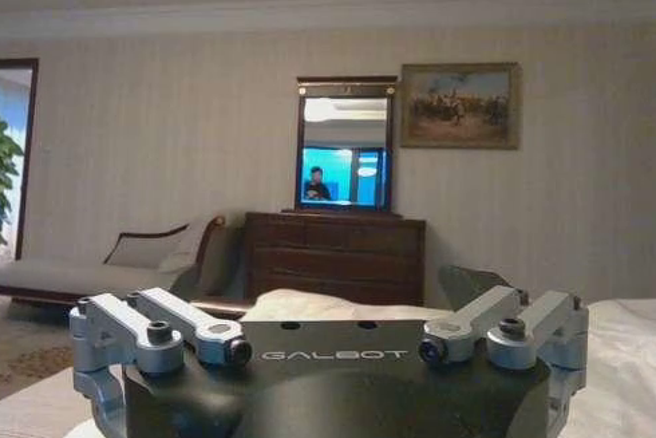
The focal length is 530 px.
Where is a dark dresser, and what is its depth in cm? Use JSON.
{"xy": [358, 257], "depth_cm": 325.8}
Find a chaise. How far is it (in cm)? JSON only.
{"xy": [54, 280], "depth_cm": 347.6}
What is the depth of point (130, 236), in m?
4.071
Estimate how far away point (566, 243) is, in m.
3.430
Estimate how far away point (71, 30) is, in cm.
442.9
